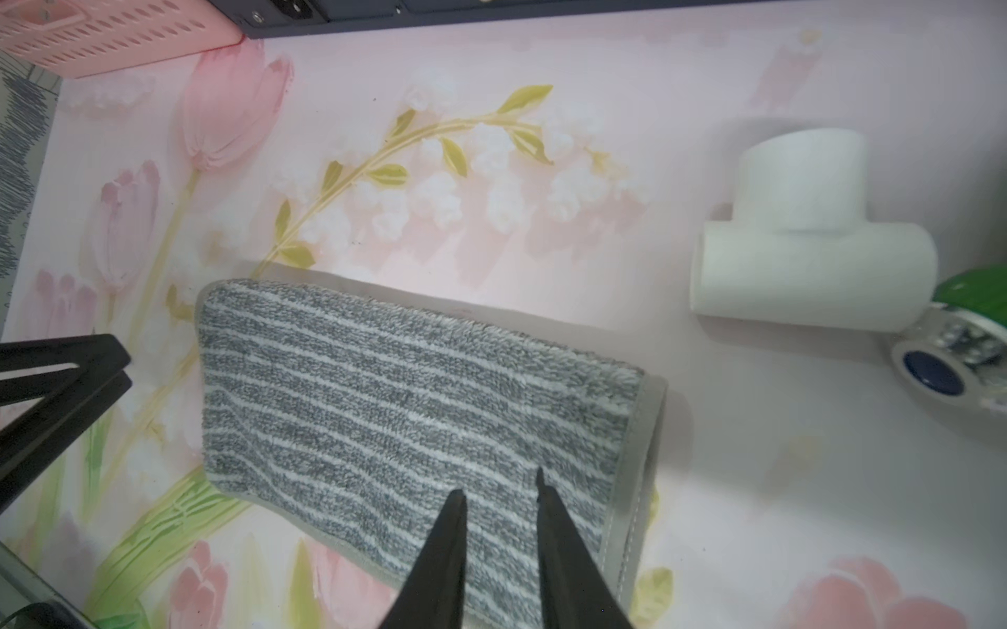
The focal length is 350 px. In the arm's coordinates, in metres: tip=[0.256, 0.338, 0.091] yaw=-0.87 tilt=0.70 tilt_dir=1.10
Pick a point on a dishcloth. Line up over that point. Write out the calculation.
Dishcloth: at (372, 404)
Spot straight below the gripper: (544, 459)
Error right in the picture ≈ -0.093 m
Error up in the picture ≈ 0.018 m
Picture right, in the arm's axes = (cos(yaw), sin(yaw)) = (cos(-0.87), sin(-0.87)) = (0.645, -0.764)
Picture up, in the arm's axes = (-sin(yaw), cos(yaw)) = (0.764, 0.645)
Move = error right × picture right + error up × picture up = -0.093 × (0.645, -0.764) + 0.018 × (0.764, 0.645) = (-0.046, 0.083) m
Target = tip + move = (0.256, 0.338) + (-0.046, 0.083) = (0.210, 0.421) m
Distance to move = √((-0.046)² + 0.083²) = 0.095 m
Lined up before moving (within 0.02 m)? 0.095 ≥ 0.02, so no
